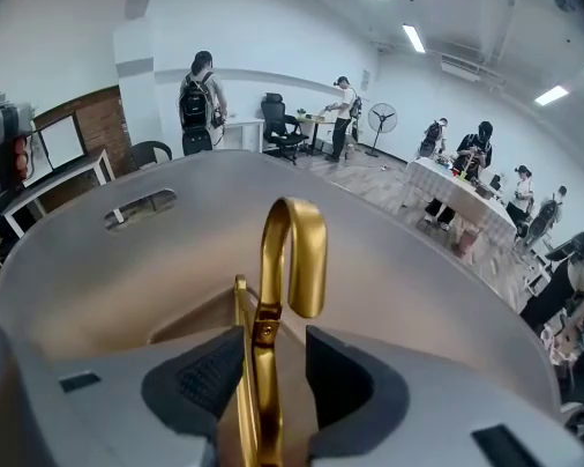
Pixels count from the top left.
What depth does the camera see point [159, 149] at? 1733 mm.
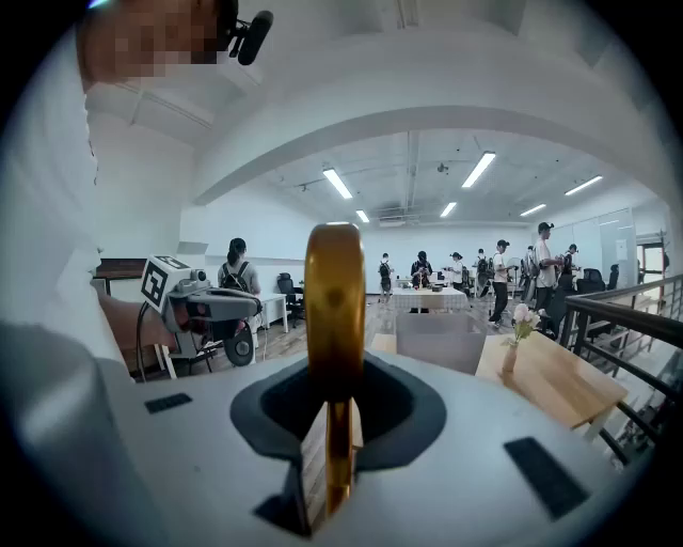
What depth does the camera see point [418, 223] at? 5567 mm.
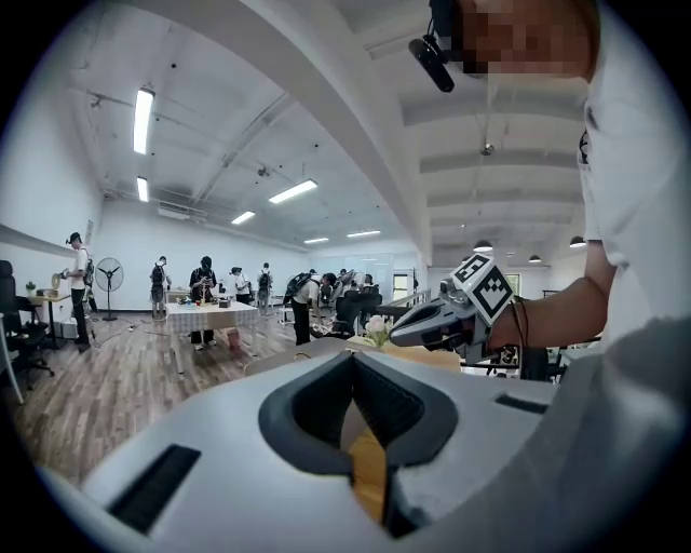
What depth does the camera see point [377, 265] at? 5699 mm.
